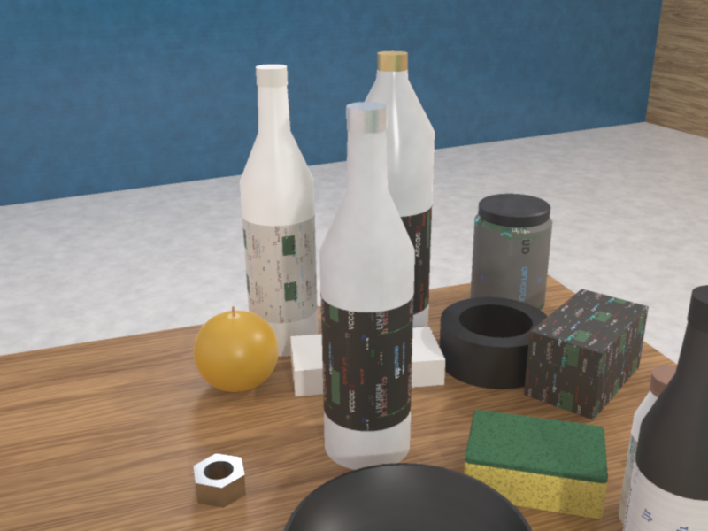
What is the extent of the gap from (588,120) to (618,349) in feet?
14.035

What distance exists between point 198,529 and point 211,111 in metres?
3.294

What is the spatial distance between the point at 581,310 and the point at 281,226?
31.1cm

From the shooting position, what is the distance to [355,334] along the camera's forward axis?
597mm

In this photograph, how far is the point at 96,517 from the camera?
59.7cm

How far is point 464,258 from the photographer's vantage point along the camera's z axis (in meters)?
2.825

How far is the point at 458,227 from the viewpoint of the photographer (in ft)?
10.267

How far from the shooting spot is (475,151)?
4.254m

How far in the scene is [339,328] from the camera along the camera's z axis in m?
0.602

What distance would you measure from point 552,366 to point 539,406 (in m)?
0.043

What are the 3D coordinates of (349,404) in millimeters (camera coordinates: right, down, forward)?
(-4, 113, 624)

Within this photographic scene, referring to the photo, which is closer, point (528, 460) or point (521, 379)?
point (528, 460)

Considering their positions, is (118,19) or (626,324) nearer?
(626,324)

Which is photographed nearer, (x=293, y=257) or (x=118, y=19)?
(x=293, y=257)

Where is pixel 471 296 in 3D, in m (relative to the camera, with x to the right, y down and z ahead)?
(0.143, 0.038, 0.931)

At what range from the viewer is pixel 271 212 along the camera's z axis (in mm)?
763

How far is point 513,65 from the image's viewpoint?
4333 millimetres
